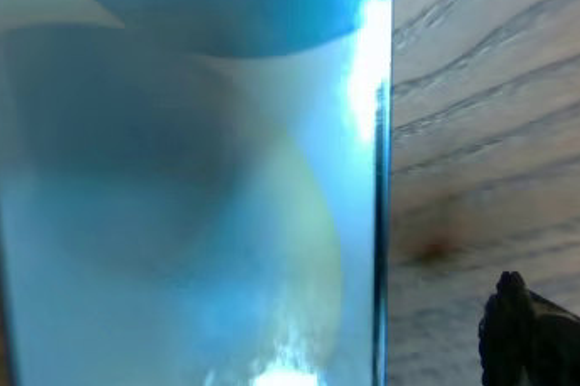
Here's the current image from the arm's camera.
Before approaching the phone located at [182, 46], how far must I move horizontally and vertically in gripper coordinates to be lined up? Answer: 8mm to the left and 43mm up
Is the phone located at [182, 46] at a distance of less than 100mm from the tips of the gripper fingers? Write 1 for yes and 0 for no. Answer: 1
